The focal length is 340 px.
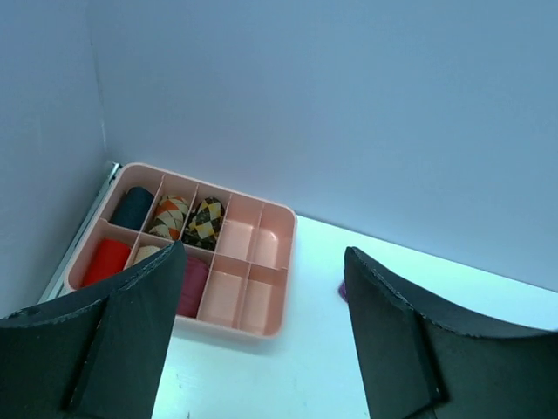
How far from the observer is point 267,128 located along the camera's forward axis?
55.3 cm

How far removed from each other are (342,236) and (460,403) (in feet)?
2.199

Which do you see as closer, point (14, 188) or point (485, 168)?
point (14, 188)

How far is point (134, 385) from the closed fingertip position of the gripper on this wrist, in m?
0.070

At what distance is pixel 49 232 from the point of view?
0.495m

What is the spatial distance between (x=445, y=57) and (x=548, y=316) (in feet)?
2.296

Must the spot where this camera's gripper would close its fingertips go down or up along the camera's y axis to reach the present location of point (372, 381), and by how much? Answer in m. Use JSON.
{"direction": "down", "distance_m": 0.035}

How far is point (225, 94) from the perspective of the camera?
1.681 feet

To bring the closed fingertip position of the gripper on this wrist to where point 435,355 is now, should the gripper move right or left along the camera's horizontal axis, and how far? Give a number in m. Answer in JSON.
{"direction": "right", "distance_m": 0.036}

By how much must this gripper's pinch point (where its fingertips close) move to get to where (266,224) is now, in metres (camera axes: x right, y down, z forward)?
(-0.015, 0.007, 0.496)

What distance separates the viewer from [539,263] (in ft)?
2.415

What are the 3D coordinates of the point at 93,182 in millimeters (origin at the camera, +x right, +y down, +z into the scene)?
(-332, -52, 611)

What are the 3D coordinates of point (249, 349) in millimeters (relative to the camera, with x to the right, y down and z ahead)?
(-45, 221, 546)

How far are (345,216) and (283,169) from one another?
17.7cm

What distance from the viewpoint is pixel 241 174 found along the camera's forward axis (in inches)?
25.52

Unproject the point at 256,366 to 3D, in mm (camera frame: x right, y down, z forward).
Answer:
(-33, 243, 536)

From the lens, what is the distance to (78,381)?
0.235 ft

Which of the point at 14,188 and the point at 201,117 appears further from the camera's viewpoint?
the point at 201,117

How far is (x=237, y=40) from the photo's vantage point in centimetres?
44.1

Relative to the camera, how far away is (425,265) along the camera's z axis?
2.451 feet

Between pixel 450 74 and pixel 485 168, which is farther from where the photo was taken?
pixel 485 168

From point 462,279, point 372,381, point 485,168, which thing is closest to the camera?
point 372,381

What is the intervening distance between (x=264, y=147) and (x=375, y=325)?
50.7 cm

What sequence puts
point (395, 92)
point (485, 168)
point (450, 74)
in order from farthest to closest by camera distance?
point (485, 168)
point (395, 92)
point (450, 74)

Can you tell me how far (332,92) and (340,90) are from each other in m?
0.011

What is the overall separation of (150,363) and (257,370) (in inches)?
18.39

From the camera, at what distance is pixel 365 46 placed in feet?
1.385
